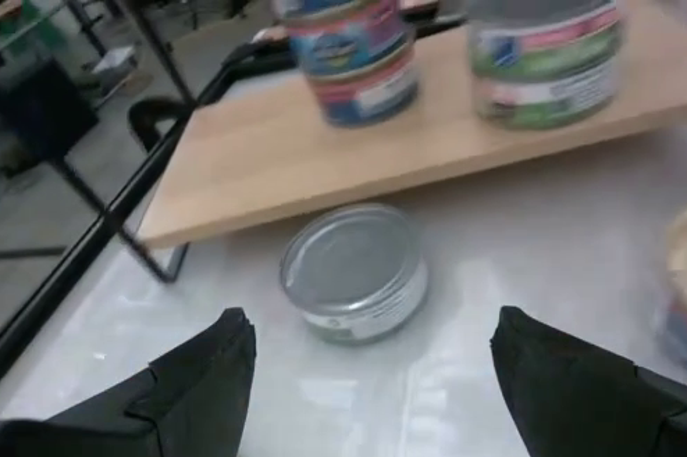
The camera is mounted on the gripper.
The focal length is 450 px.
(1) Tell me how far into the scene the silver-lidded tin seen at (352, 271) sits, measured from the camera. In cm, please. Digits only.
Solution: 26.0
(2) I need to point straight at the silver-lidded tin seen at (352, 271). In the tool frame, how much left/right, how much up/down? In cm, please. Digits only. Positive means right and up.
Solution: (0.2, -4.3)
